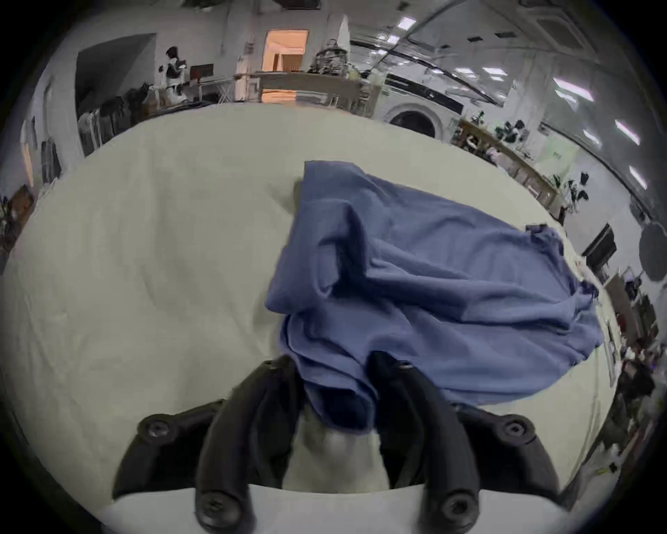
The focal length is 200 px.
Range to the spot at pixel column 393, row 99?
a. 36.3 inches
b. 53.2 inches
c. 24.8 inches
a
From this vantage point, how far off is the spot at pixel column 419, row 107?
a. 36.8 inches
b. 17.4 inches
a
So how far away from us is the spot at pixel column 418, row 128 in this picture?
a. 42.3 inches
b. 25.7 inches
c. 69.8 inches
d. 15.5 inches
a
What depth does the camera see the spot at pixel column 467, row 130 at?
a. 39.6 inches
b. 80.6 inches
c. 56.5 inches
d. 27.8 inches
a
How far is the spot at pixel column 419, row 107 located from the spot at pixel column 368, row 110?
a. 5.4 inches
b. 13.7 inches
c. 3.4 inches
d. 8.6 inches
b
How much is the distance from the spot at pixel column 393, row 99 to the spot at pixel column 418, row 128?
a. 41.0 inches
b. 5.6 inches
c. 21.1 inches
d. 10.9 inches
d
i need the depth for the spot at pixel column 368, row 110
a. 20.2 inches
b. 9.8 inches
c. 85.6 inches
d. 41.6 inches
d
Guess how far the spot at pixel column 385, row 114 is from the lens.
a. 253.2 inches
b. 74.0 inches
c. 136.9 inches
d. 40.0 inches
d
